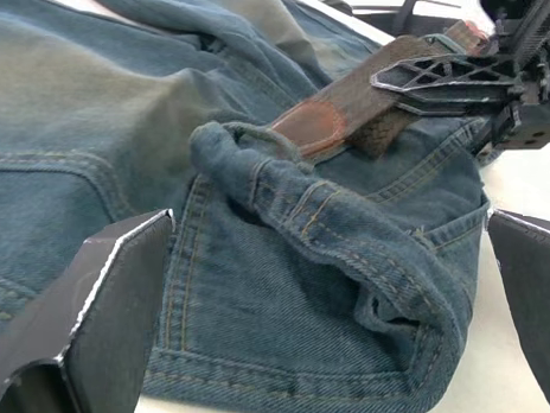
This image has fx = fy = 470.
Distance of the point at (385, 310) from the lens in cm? 17.4
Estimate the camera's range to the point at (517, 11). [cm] 24.1
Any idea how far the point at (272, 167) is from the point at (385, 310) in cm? 7.4
